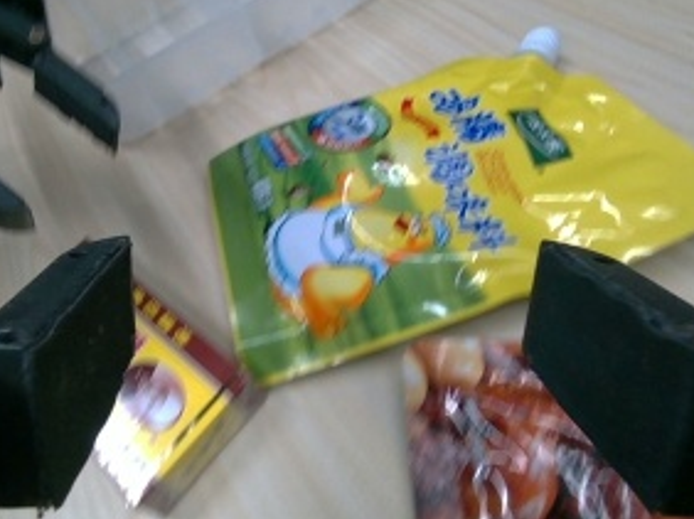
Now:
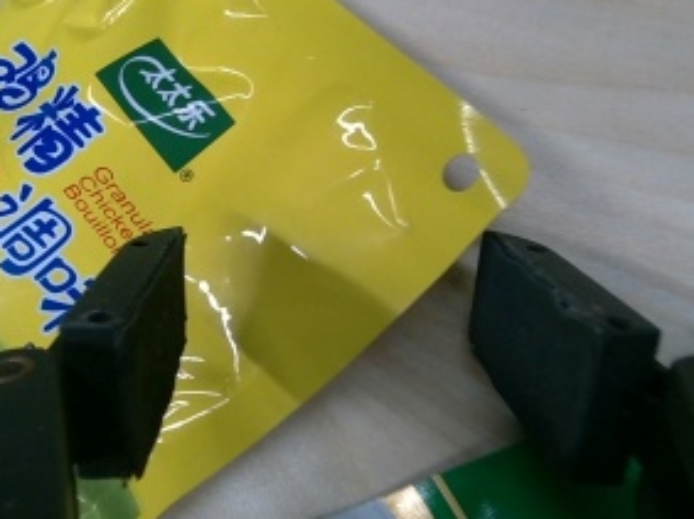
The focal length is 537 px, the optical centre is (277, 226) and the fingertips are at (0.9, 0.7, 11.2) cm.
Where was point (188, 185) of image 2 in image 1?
[540, 176]
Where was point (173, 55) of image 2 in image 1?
[544, 119]
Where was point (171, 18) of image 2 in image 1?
[546, 103]
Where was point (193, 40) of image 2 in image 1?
[557, 116]
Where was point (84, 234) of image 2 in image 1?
[478, 176]
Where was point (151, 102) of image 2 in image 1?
[531, 133]
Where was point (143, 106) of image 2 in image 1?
[527, 134]
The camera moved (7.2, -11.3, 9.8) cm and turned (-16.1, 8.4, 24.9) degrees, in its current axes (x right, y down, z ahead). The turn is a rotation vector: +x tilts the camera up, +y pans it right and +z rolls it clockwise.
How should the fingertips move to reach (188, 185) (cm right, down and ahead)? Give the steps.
Match in image 1: (540, 176)
Lens distortion: small
Without the rotation = (540, 176) rotated by (16.1, -8.4, -24.9) degrees = (391, -70)
Parallax in y = -70 − 185 = -255 px
Pixels from centre = -70 − 226 = -296 px
Depth = (focal length × move down − pixels from centre × move ahead) ÷ parallax = (537 × (-11.3) − (-296) × 9.8) ÷ (-255) = (-6068.1 − (-2900.8)) ÷ (-255) = -3167.3 ÷ (-255) = 12.4 cm
Right of the camera = (x − centre x) × depth ÷ focal length = (188 − 277) × 12.4 ÷ 537 = -2.1 cm
Down from the camera = (y − centre y) × depth ÷ focal length = (185 − 226) × 12.4 ÷ 537 = -0.9 cm
From the fingertips = (right, down, depth) − fingertips = (-2.1, -0.9, 12.4) − (0.9, 0.7, 11.2) = (-3.0, -1.6, 1.2) cm
Between the fingers? no
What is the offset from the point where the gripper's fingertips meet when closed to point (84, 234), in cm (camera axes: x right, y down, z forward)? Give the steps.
Match in image 1: (478, 176)
Lens distortion: small
Without the rotation = (478, 176) rotated by (16.1, -8.4, -24.9) degrees = (333, -44)
Parallax in y = -44 − 234 = -278 px
Pixels from centre = -44 − 226 = -270 px
Depth = (focal length × move down − pixels from centre × move ahead) ÷ parallax = (537 × (-11.3) − (-270) × 9.8) ÷ (-278) = (-6068.1 − (-2646)) ÷ (-278) = -3422.1 ÷ (-278) = 12.3 cm
Right of the camera = (x − centre x) × depth ÷ focal length = (84 − 277) × 12.3 ÷ 537 = -4.4 cm
Down from the camera = (y − centre y) × depth ÷ focal length = (234 − 226) × 12.3 ÷ 537 = 0.2 cm
From the fingertips = (right, down, depth) − fingertips = (-4.4, 0.2, 12.3) − (0.9, 0.7, 11.2) = (-5.3, -0.5, 1.1) cm
Between the fingers? no
